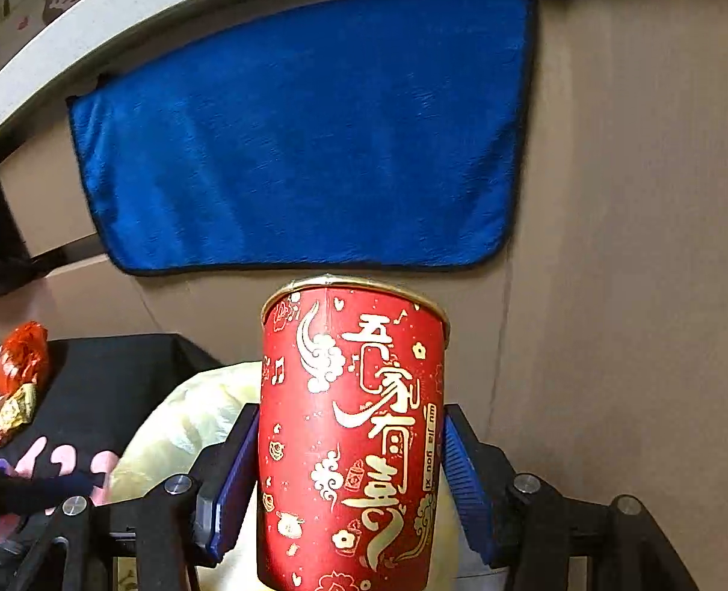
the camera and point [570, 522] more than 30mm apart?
yes
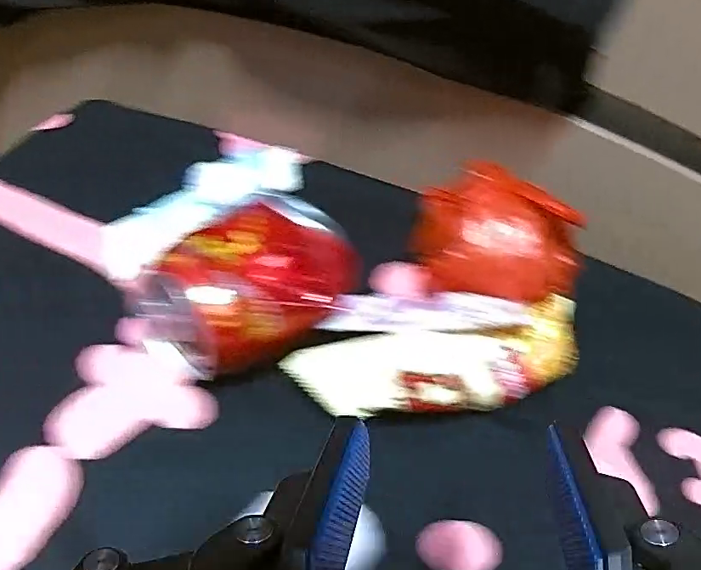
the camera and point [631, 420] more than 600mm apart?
no
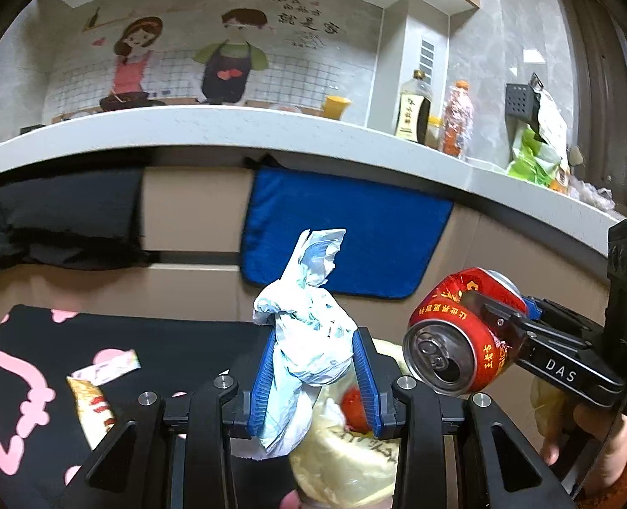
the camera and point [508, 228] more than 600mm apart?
no
